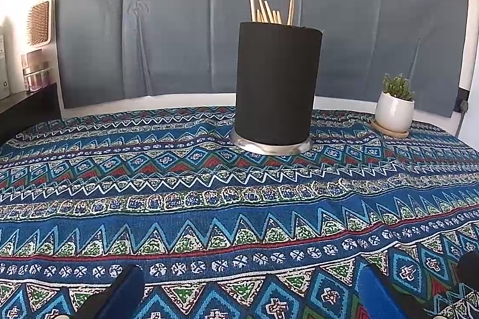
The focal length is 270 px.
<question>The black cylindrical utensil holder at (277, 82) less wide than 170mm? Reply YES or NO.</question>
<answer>YES.</answer>
